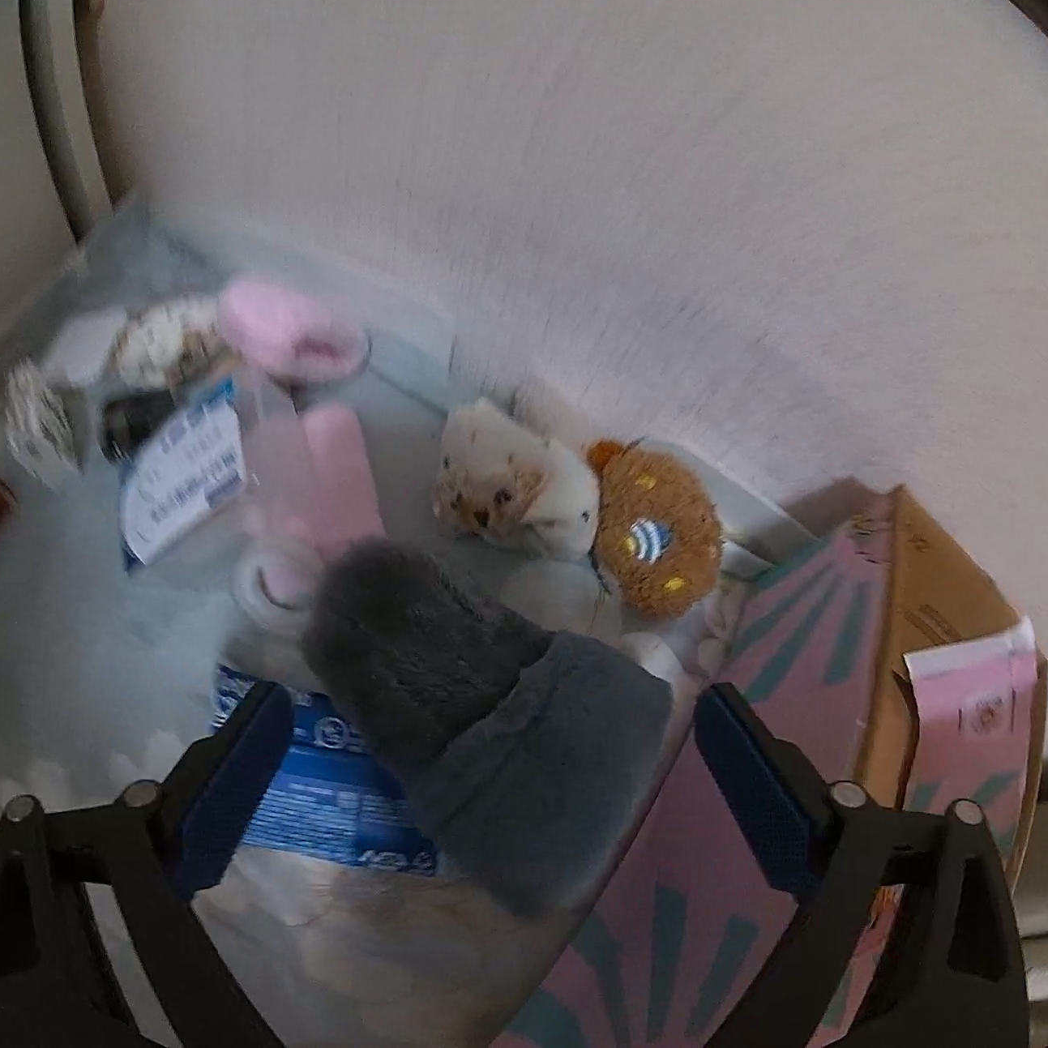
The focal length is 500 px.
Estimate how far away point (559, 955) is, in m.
0.143
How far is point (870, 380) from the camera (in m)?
0.126
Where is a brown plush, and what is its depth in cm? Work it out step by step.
Pixel: (659, 526)
Opposite edges: (650, 450), (663, 618)
Size in the image = sqrt((663 - 650)^2 + (618 - 450)^2) = 169 px
Real size ≈ 6.5 cm
Depth = focal length * real size / size in the image = 500 * 6.5 / 169 = 19.2 cm
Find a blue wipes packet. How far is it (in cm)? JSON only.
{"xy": [330, 804], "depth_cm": 14.2}
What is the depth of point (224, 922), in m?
0.126
